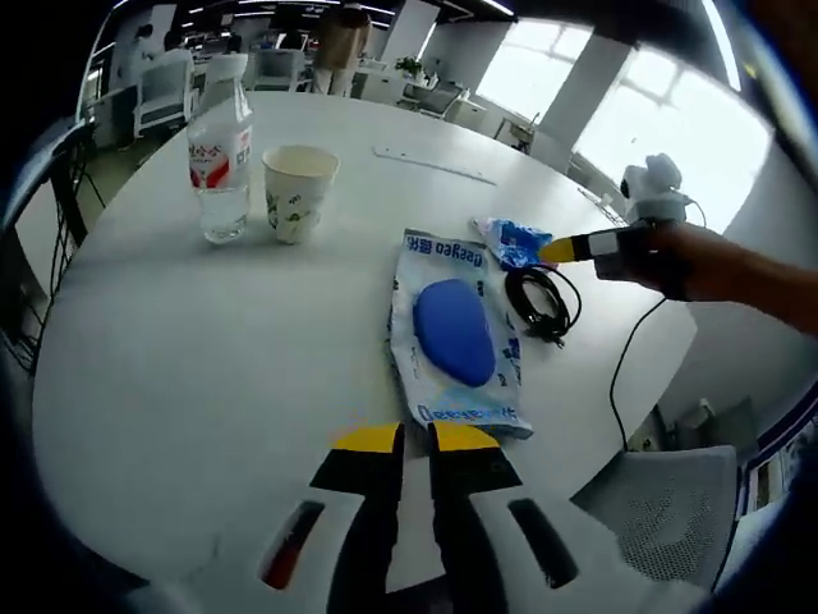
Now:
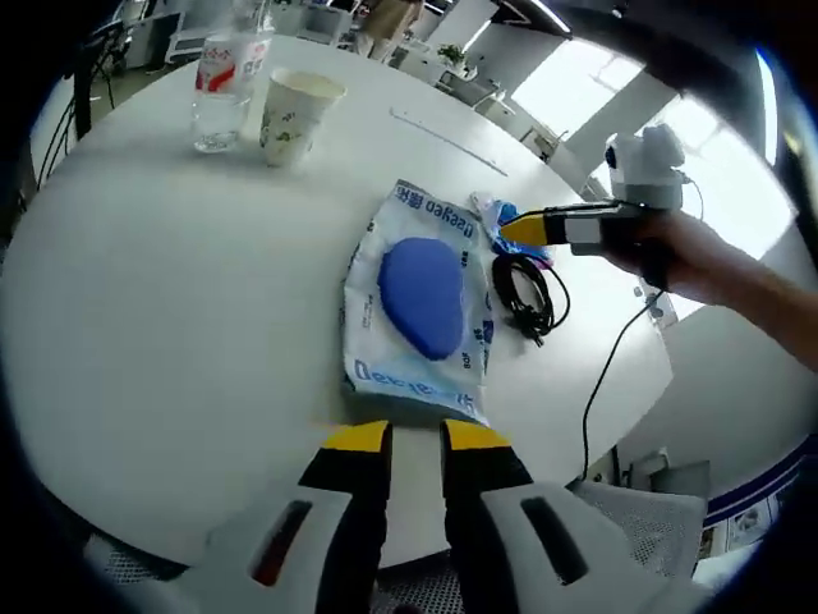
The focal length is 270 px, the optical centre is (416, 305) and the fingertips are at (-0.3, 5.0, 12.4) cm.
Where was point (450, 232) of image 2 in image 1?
[462, 266]
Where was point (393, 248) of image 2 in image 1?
[419, 299]
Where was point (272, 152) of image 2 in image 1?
[287, 232]
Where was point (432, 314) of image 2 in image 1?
[466, 348]
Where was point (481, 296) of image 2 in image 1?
[502, 318]
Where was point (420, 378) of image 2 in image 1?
[470, 405]
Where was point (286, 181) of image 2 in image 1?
[306, 255]
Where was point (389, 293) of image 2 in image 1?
[427, 341]
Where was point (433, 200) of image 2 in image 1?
[441, 241]
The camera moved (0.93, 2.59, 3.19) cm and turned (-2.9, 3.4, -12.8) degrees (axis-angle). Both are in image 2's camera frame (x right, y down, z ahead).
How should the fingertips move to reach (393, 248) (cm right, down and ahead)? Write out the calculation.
Match in image 1: (419, 299)
Lens distortion: small
With the camera's turn undone = (419, 299) rotated by (2.9, -3.4, 12.8) degrees = (406, 284)
Shift in y = 284 - 248 = 36 px
Pixels from centre = 284 - 305 = -21 px
Depth = (focal length · move down - pixels from centre · move ahead) / shift = (270 · 2.59 - (-21) · 3.19) / 36 = (699.3 - (-66.99)) / 36 = 766.29 / 36 = 21.3 cm
Right of the camera = (x - centre x) · depth / focal length = (393 - 416) · 21.3 / 270 = -1.8 cm
Down from the camera = (y - centre y) · depth / focal length = (248 - 305) · 21.3 / 270 = -4.5 cm
From the fingertips = (right, down, depth) - fingertips = (-1.8, -4.5, 21.3) - (-0.3, 5.0, 12.4) = (-1.5, -9.5, 8.9) cm
Between the fingers? no
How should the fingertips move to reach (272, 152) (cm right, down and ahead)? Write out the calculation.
Match in image 1: (287, 232)
Lens distortion: too large to triangulate
Depth ≈ 18.2 cm
Right of the camera ≈ -12.5 cm
Down from the camera ≈ -13.2 cm
From the fingertips = (right, down, depth) - fingertips = (-12.5, -13.2, 18.2) - (-0.3, 5.0, 12.4) = (-12.2, -18.2, 5.8) cm
Between the fingers? no
